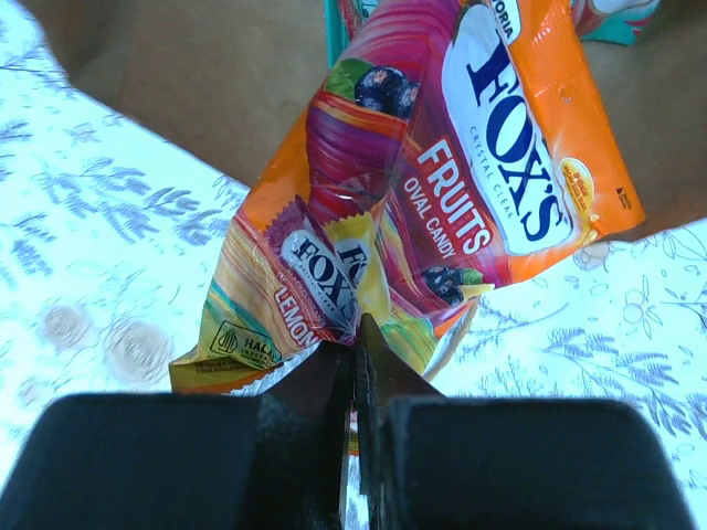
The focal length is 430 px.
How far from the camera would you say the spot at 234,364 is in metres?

About 0.114 metres.

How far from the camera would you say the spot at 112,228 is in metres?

About 0.223 metres.

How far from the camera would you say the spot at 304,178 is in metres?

About 0.108 metres.

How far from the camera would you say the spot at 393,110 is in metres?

About 0.110 metres.

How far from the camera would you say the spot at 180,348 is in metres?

About 0.223 metres.

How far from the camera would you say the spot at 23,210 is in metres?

About 0.223 metres.

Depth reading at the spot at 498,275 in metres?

About 0.151 metres.

